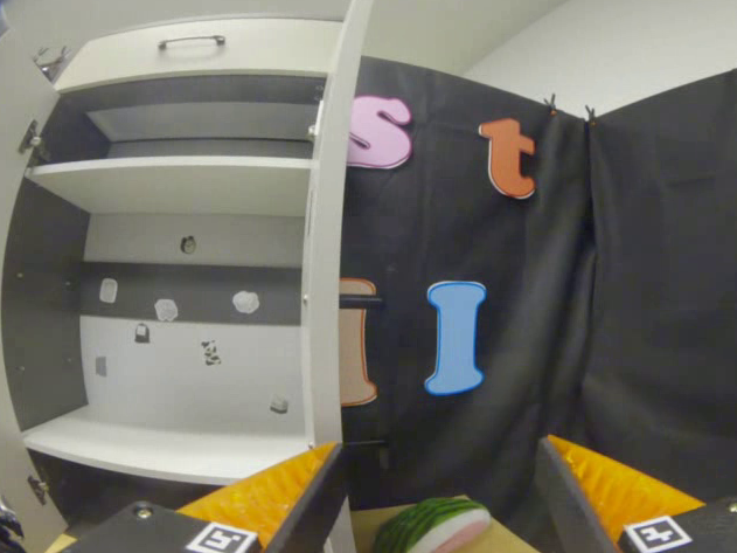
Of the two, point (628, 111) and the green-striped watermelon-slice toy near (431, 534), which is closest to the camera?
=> green-striped watermelon-slice toy near (431, 534)
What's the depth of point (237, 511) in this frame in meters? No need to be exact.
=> 0.09
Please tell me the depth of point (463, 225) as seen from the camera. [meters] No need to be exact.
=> 0.89
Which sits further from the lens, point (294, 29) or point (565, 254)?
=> point (565, 254)
